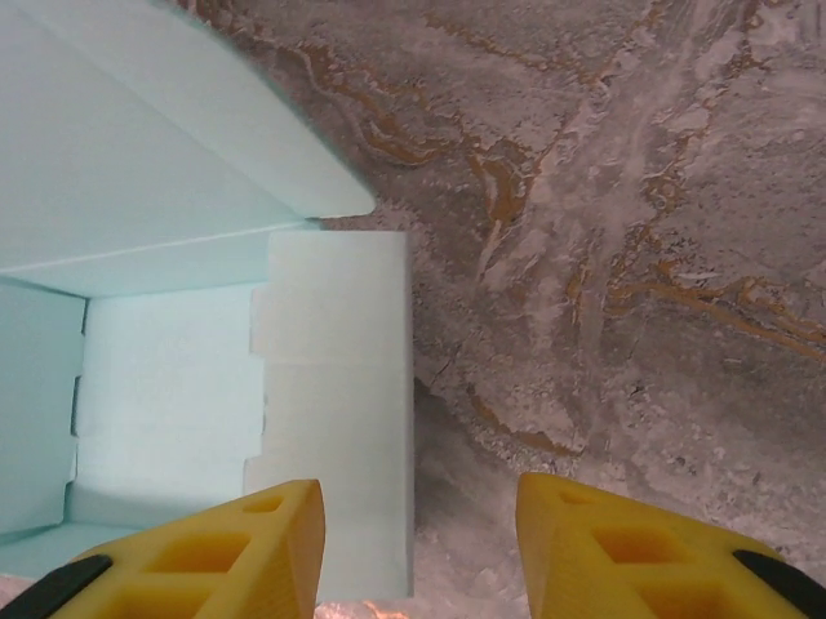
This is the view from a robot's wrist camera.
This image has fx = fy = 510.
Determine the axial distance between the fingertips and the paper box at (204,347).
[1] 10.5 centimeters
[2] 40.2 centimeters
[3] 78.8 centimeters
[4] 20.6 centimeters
[1]
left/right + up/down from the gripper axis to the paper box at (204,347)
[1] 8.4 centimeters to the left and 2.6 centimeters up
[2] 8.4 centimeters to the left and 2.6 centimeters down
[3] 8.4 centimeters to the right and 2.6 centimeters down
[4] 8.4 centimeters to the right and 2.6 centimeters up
[2]
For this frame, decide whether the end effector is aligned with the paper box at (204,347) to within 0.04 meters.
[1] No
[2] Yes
[1]
